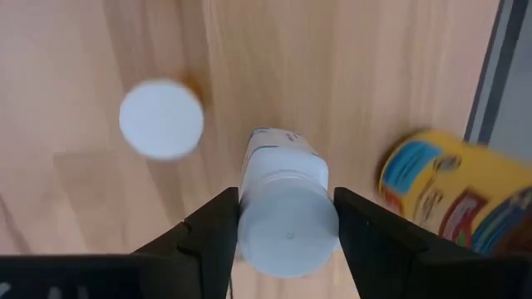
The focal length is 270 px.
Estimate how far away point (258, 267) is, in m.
0.10
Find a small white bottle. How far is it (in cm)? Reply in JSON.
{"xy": [288, 217], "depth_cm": 9.4}
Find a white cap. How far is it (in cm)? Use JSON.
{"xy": [161, 112], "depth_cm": 14.8}
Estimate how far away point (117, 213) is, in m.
0.23
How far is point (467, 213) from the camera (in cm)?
13.7
